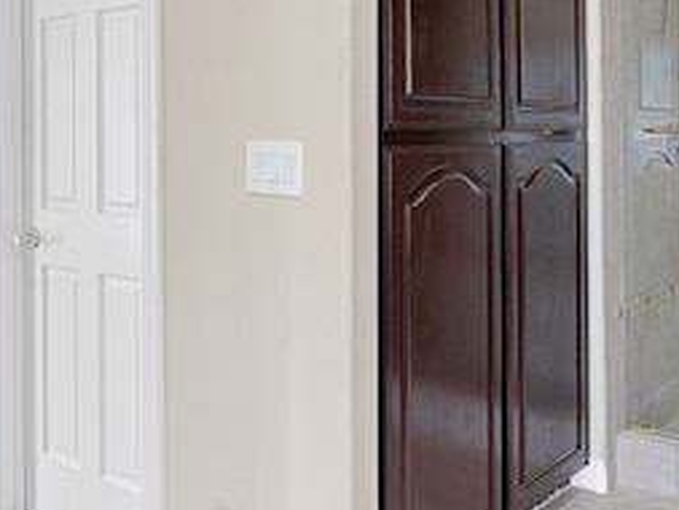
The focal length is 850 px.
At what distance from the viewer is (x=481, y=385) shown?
2415mm

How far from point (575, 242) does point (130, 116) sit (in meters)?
1.50

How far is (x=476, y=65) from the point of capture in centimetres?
227

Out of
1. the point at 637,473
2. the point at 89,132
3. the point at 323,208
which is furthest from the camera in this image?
the point at 637,473

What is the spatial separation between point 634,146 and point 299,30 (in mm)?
1685

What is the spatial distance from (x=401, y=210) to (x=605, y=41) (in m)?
1.31

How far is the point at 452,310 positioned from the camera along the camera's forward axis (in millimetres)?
2257

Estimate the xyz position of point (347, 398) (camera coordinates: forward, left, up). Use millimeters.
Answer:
(1908, -19, -303)

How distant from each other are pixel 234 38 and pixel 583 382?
1.74 meters

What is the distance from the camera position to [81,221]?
262 centimetres

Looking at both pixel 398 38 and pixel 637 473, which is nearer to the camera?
pixel 398 38

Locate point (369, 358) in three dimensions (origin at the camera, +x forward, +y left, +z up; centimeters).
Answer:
(196, -7, -22)

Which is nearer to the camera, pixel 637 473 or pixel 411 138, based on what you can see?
pixel 411 138

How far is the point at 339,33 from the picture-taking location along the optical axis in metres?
1.79

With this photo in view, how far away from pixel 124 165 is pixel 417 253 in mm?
931

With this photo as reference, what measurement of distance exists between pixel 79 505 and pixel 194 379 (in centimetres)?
83

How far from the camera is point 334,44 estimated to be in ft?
5.93

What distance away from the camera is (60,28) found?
262cm

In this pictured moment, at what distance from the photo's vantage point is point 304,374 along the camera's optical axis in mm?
1974

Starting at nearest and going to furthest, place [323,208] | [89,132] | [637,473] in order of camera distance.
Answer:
[323,208] < [89,132] < [637,473]

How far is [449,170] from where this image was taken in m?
2.19

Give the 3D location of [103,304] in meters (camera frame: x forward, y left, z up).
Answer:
(2.58, 0.70, -0.14)

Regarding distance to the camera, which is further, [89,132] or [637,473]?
[637,473]
